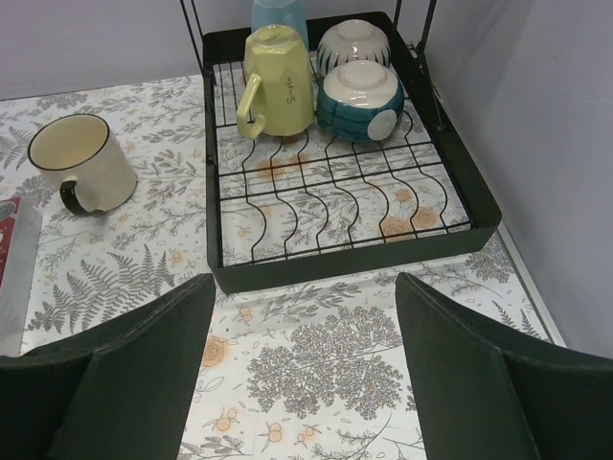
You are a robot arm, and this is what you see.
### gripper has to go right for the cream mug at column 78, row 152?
No

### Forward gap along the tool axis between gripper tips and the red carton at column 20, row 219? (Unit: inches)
Roughly 8.0 inches

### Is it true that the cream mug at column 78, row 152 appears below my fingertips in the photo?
No

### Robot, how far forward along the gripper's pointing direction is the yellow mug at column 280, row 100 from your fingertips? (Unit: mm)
Roughly 328 millimetres

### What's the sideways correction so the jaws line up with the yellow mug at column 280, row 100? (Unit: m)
0.032 metres to the left

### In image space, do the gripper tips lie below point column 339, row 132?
Yes

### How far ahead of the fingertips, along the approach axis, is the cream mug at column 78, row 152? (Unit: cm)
Roughly 28.1 centimetres

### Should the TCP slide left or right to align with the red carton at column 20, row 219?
Left

